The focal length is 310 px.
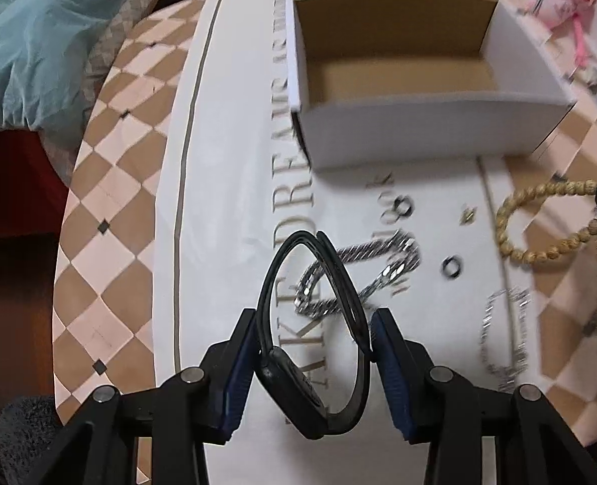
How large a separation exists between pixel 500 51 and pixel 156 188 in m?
0.31

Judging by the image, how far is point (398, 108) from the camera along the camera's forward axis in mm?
144

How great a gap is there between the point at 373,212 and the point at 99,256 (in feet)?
0.73

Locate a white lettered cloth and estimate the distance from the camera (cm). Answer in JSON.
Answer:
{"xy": [232, 246], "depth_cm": 20.7}

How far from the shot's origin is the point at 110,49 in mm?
368

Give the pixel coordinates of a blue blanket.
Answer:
(11, 44)

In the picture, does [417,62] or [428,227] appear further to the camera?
[417,62]

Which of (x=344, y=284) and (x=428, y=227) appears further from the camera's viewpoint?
(x=428, y=227)

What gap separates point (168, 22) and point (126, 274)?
0.33m

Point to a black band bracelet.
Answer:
(312, 292)

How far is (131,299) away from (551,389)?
31.6 centimetres

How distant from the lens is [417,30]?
20.1 cm

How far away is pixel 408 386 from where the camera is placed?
0.231 ft

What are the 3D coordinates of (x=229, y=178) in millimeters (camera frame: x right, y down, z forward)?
(-51, -47, 221)

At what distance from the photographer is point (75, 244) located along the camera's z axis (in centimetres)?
23.4

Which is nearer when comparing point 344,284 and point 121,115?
point 344,284

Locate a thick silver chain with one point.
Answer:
(363, 275)

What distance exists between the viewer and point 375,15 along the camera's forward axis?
19.1 centimetres

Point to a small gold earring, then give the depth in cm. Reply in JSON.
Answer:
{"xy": [467, 213], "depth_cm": 18.6}

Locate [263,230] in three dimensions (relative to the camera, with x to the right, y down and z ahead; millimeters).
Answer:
(-24, -8, 206)

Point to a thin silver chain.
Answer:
(506, 335)

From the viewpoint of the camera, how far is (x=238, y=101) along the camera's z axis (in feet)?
0.79

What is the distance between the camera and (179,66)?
27.1 cm
